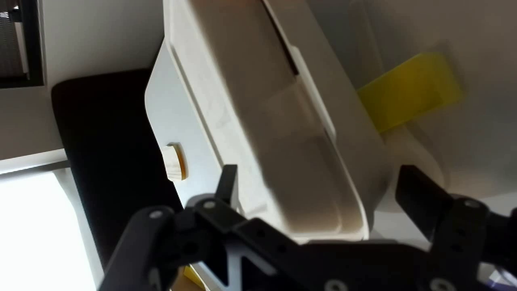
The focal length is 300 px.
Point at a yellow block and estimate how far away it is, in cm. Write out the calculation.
Position in the image: (419, 87)
Edge pixels: (397, 66), (420, 114)
Apparent size = √((420 - 397)² + (114 - 66)²) = 53 px
Actual size ≈ 3.0 cm
Depth = focal length · actual size / apparent size = 300 · 3.0 / 53 = 17.0 cm
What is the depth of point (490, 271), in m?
0.179
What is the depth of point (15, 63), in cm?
99.5
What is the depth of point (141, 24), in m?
0.978
